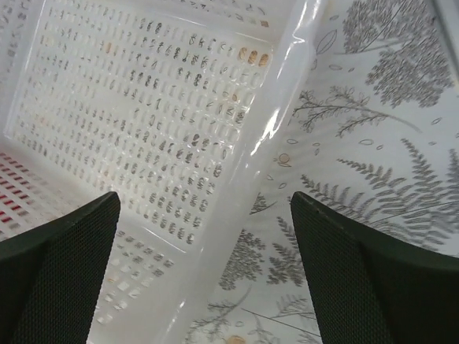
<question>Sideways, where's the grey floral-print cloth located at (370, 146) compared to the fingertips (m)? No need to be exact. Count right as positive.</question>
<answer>0.12</answer>
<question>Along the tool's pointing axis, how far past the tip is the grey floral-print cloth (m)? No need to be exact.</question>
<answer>0.07</answer>
